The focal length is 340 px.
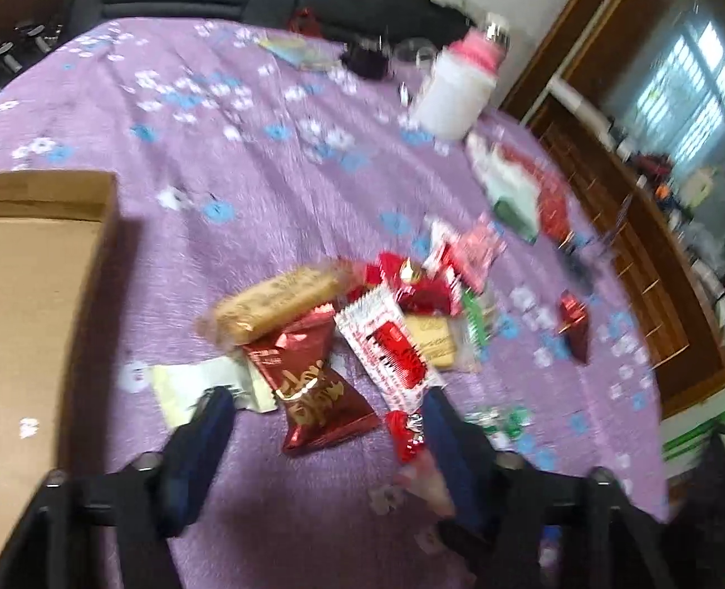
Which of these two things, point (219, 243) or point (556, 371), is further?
point (556, 371)

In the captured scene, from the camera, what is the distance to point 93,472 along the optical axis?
0.11 meters

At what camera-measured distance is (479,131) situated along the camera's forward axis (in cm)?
47.4

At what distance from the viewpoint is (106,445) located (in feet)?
0.38

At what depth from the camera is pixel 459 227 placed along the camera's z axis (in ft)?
1.00

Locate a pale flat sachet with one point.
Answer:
(197, 384)

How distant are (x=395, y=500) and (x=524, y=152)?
1.817ft

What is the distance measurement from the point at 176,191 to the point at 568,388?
35.2 cm

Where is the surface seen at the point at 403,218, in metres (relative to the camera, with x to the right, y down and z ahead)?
(0.035, -0.062, 0.276)

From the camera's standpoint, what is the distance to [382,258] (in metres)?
0.21

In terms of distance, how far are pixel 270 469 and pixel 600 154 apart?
125.1 centimetres

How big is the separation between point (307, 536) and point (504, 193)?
0.36 m

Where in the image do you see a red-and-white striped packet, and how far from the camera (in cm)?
(381, 345), 17.8 cm

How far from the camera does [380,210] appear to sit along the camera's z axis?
27.1cm

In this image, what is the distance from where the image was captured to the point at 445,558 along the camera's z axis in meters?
0.15

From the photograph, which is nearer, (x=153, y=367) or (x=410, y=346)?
(x=153, y=367)

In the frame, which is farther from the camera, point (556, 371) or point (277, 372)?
point (556, 371)

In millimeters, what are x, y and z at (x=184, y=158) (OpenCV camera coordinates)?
(-134, -106, 222)

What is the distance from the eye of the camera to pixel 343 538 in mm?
138
